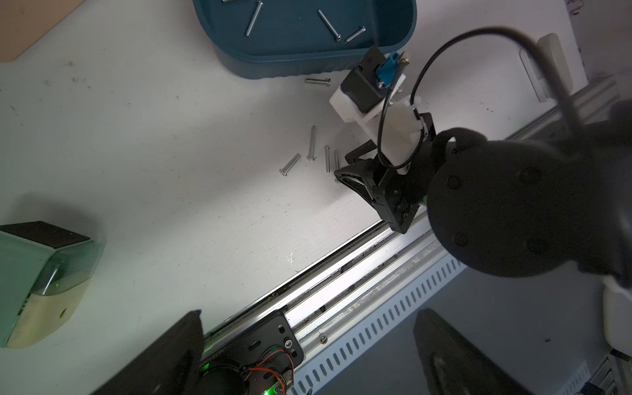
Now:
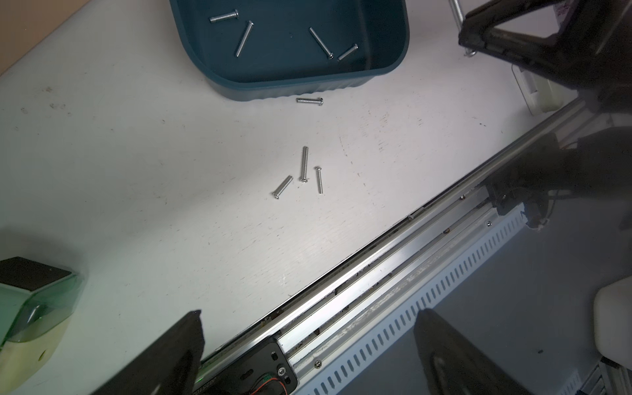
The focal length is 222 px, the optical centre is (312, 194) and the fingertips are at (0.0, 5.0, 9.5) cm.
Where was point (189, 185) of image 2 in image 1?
[200, 159]
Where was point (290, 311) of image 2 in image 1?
[296, 287]
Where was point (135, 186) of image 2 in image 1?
[149, 158]
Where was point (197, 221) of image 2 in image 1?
[208, 195]
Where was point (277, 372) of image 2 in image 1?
[284, 345]
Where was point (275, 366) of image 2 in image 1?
[282, 339]
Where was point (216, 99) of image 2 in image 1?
[227, 76]
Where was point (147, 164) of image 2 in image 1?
[161, 138]
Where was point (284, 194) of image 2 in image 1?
[292, 172]
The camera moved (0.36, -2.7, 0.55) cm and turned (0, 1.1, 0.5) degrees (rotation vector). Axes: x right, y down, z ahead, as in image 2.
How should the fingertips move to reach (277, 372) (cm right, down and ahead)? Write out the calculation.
In image 1: (284, 345)
Lens distortion: small
Corrected for the turn = (284, 345) rotated by (0, -1.1, -0.5) degrees = (281, 346)
Shift in y = 346 - 372 = -26 px
Pixels from centre = 346 - 194 = 152 px
Depth = (focal length * move down - pixels from centre * move ahead) / shift = (222 * (-2.7) - 152 * 0.55) / (-26) = (-599.4 - 83.6) / (-26) = -683 / (-26) = 26.3 cm
Right of the camera ~ -4.1 cm
Down from the camera ~ 19.8 cm
From the fingertips = (right, down, depth) - fingertips = (-4.1, 19.8, 26.3) - (0.0, 5.0, 9.5) = (-4.1, 14.8, 16.8) cm
If I closed now, would that point be between the fingertips? no
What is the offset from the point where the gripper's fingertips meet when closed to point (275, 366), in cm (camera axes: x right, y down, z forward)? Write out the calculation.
In image 1: (282, 339)
Lens distortion: small
Corrected for the turn = (282, 339) rotated by (0, -1.1, -0.5) degrees = (279, 340)
Shift in y = 340 - 366 = -26 px
Pixels from centre = 340 - 194 = 146 px
Depth = (focal length * move down - pixels from centre * move ahead) / shift = (222 * (-2.7) - 146 * 0.55) / (-26) = (-599.4 - 80.3) / (-26) = -679.7 / (-26) = 26.1 cm
Right of the camera ~ -4.4 cm
Down from the camera ~ 18.9 cm
From the fingertips = (right, down, depth) - fingertips = (-4.4, 18.9, 26.1) - (0.0, 5.0, 9.5) = (-4.4, 13.9, 16.6) cm
If I closed now, would that point be between the fingertips? no
